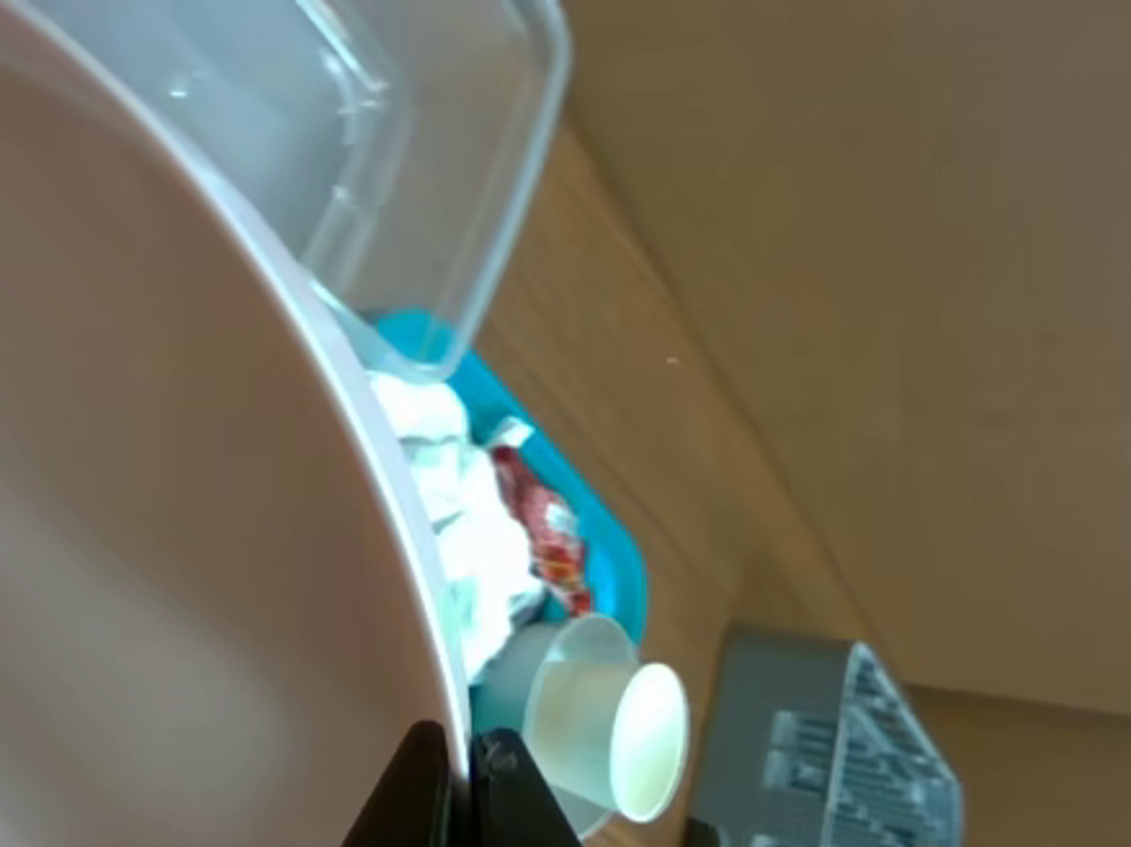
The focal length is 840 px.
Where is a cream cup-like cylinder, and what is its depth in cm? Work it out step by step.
Location: (606, 732)
Edges: (605, 806), (610, 664)
Size in pixels = sqrt((610 - 605)**2 + (806 - 664)**2) = 142 px
Real size ~ 6.7 cm
Distance from the camera = focal length * real size / size in pixels = 840 * 6.7 / 142 = 39.6 cm
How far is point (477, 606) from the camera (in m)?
0.417
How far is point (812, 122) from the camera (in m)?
0.467
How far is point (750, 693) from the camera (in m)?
0.677
